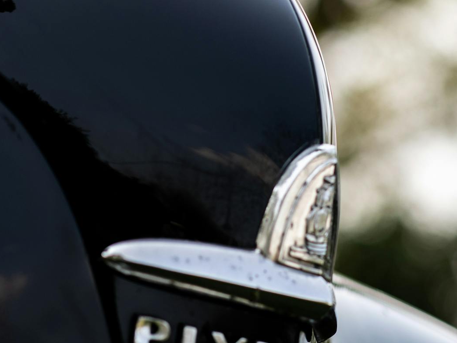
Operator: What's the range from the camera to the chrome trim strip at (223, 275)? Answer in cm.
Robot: 109.8 cm.
